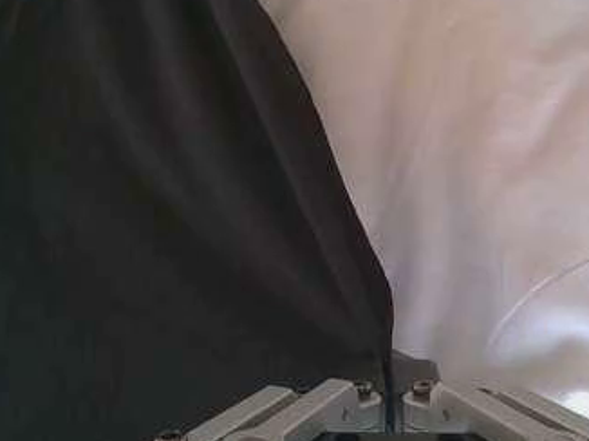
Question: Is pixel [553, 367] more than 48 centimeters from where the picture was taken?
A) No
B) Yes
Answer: A

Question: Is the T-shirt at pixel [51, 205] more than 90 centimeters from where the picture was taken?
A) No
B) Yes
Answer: A

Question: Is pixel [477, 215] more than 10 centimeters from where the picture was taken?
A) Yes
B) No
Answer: A

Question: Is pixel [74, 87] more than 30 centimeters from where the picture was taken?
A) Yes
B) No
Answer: A

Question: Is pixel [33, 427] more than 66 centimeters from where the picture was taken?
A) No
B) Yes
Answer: A

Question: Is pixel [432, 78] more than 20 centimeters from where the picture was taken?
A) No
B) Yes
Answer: B

